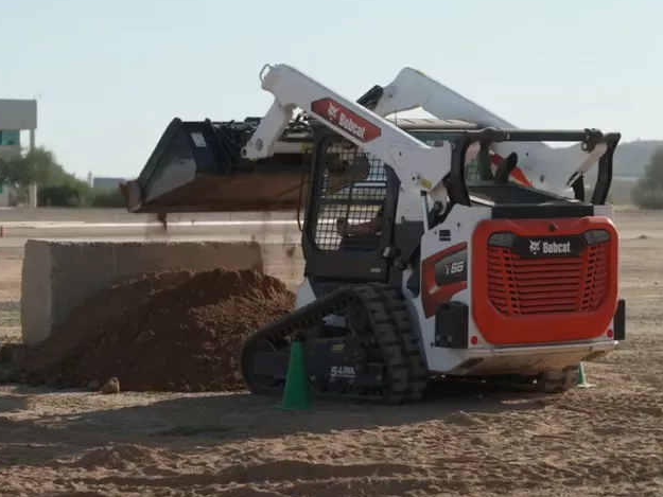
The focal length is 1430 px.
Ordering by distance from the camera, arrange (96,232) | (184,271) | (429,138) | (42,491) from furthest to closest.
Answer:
(96,232), (184,271), (429,138), (42,491)

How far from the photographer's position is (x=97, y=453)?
9.26 meters

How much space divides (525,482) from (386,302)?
3236mm

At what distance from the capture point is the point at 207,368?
13512 millimetres

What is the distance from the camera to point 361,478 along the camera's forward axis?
847 centimetres

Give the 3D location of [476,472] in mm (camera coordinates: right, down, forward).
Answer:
(891, 1373, 8779)

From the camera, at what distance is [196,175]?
42.6 ft

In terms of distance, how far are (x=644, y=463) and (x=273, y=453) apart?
2379mm

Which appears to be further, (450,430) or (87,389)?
(87,389)

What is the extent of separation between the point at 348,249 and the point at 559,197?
1.84 m

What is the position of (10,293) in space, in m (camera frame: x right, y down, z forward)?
(-5.70, 0.79, 25.21)

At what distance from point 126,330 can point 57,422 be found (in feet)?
9.72

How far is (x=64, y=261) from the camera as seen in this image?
14675 mm

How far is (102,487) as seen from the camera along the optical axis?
8.37 metres

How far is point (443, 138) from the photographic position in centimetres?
1242

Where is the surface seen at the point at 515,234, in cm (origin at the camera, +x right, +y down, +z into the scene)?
(140, -11, 1095)

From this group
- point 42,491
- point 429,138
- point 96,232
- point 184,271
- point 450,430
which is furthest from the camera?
point 96,232

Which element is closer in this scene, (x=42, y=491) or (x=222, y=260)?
(x=42, y=491)

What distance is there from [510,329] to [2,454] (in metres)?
3.96

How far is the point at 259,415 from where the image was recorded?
11.3 meters

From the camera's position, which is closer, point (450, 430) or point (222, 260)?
point (450, 430)

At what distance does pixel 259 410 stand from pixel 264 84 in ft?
9.62

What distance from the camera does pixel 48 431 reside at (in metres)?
10.5
